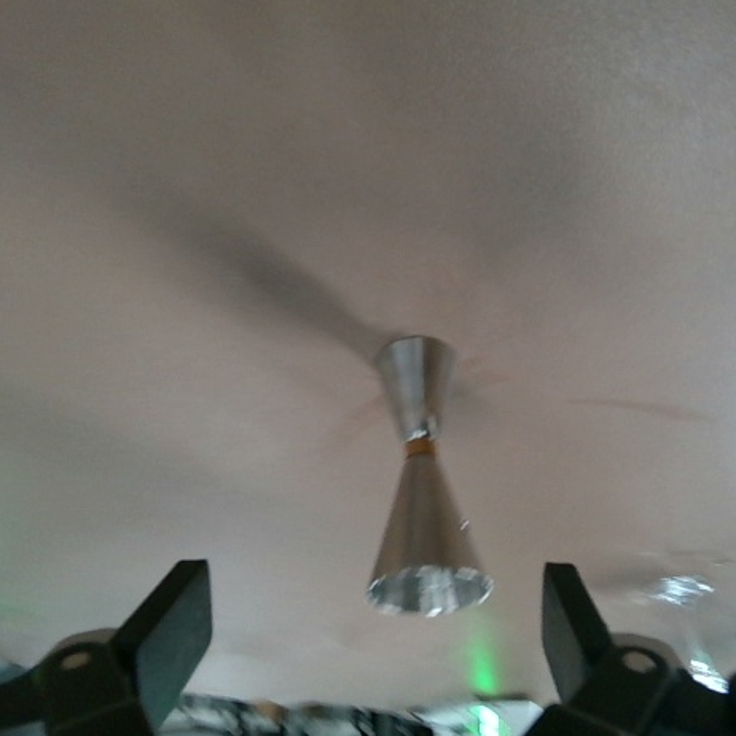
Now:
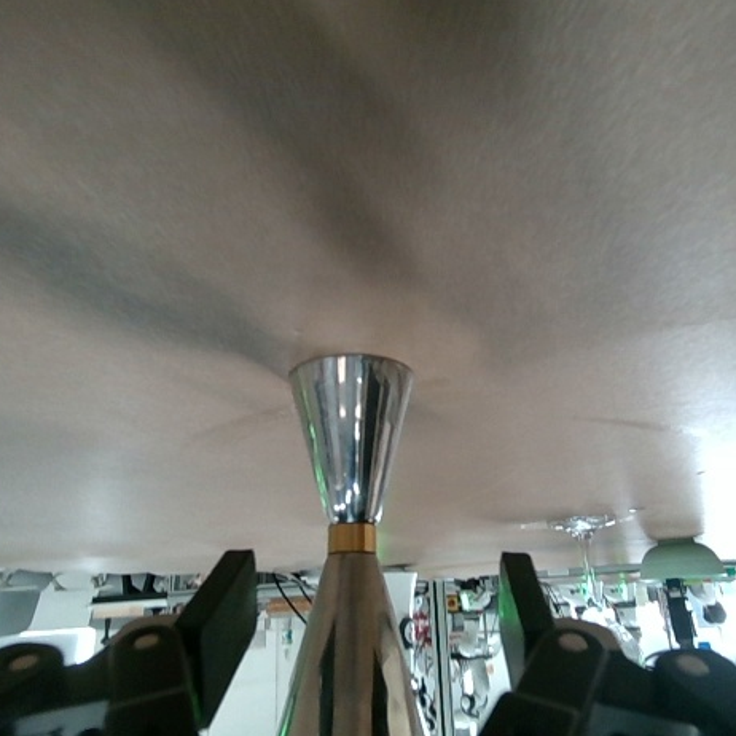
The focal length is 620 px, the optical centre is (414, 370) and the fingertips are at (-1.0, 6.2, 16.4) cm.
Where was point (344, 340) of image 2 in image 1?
[407, 321]
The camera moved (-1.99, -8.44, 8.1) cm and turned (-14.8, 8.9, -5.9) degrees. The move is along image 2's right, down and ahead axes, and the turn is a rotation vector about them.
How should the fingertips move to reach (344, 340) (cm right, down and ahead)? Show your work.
Match in image 1: (407, 321)
Lens distortion: small
Corrected for the turn = (407, 321) rotated by (14.8, -8.9, 5.9) degrees = (320, 145)
Shift in y = 145 − 340 = -195 px
Pixels from centre = 145 − 370 = -225 px
Depth = (focal length × move down − pixels from centre × move ahead) ÷ shift = (620 × (-8.44) − (-225) × 8.1) ÷ (-195) = (-5232.8 − (-1822.5)) ÷ (-195) = -3410.3 ÷ (-195) = 17.5 cm
Right of the camera = (x − centre x) × depth ÷ focal length = (344 − 414) × 17.5 ÷ 620 = -2.0 cm
Down from the camera = (y − centre y) × depth ÷ focal length = (340 − 370) × 17.5 ÷ 620 = -0.8 cm
From the fingertips = (right, down, depth) − fingertips = (-2.0, -0.8, 17.5) − (-1.0, 6.2, 16.4) = (-1.0, -7.0, 1.1) cm
Is that point where the fingertips would close? no
